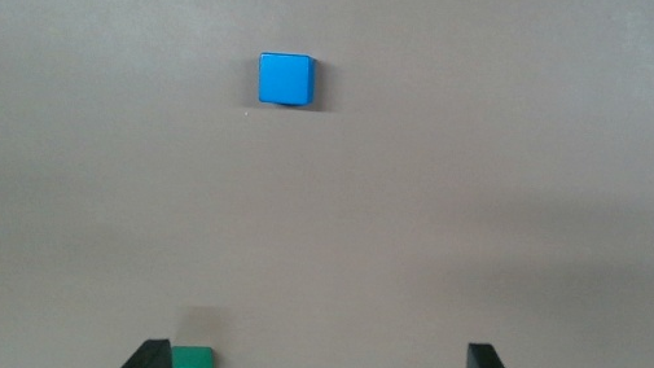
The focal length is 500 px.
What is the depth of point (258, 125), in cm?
56.0
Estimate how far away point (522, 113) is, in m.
0.548
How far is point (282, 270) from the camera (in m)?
0.587
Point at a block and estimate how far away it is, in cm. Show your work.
Position in the image: (286, 74)
Edges: (259, 79), (314, 79)
Size in pixels = 314 − 259 = 55 px
True size ≈ 5.5 cm
Distance from the camera = focal length × true size / size in pixels = 500 × 5.5 / 55 = 50.0 cm
